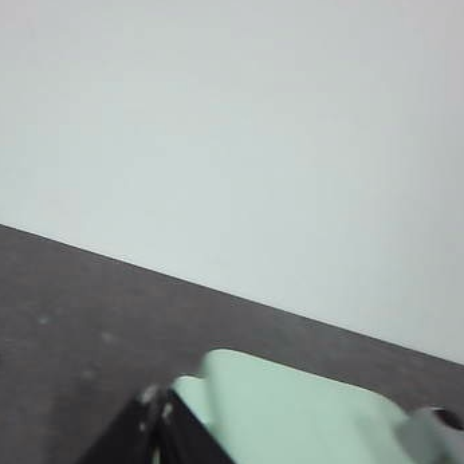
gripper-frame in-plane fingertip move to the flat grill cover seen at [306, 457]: right 88 millimetres and down 162 millimetres
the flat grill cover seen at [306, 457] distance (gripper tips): 267 millimetres
